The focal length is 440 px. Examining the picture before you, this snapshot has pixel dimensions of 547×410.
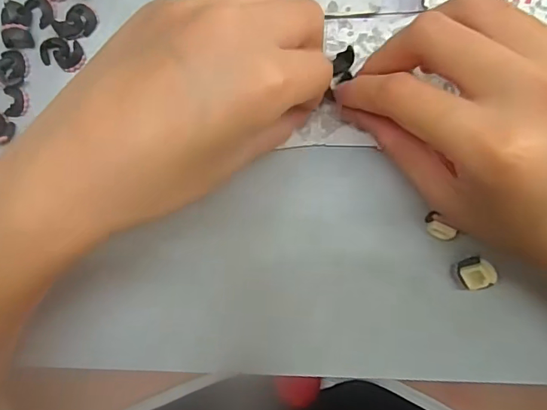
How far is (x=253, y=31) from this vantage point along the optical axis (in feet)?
0.458

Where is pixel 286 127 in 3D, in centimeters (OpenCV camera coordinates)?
(0.5, -3.4, 19.7)

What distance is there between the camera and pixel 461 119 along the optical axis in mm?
163

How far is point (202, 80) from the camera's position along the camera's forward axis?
0.443 feet

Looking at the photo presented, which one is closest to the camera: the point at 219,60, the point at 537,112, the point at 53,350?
the point at 219,60

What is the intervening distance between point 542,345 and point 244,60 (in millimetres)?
215

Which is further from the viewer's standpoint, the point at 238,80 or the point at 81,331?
the point at 81,331

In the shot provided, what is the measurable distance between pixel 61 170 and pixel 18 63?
0.117 metres

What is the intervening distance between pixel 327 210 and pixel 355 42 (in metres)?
0.085

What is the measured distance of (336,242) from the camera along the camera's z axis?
0.238 metres

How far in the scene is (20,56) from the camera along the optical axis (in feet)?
0.718

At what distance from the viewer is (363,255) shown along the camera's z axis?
0.240m

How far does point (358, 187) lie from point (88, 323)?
0.160 metres

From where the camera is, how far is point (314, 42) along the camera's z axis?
6.92 inches

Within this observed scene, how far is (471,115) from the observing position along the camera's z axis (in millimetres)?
161

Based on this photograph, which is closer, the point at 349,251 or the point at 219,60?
the point at 219,60

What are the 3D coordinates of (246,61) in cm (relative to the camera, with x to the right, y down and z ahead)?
(-0.9, -4.4, 13.4)

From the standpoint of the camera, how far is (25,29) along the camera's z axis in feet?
0.705

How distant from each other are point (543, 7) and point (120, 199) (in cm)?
21.4

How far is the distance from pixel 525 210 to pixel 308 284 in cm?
10.4

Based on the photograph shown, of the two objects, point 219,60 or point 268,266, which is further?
point 268,266

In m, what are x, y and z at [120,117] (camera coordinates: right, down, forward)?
(-0.050, -0.029, 0.138)

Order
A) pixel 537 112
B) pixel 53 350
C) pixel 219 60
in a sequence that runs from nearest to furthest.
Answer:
pixel 219 60, pixel 537 112, pixel 53 350
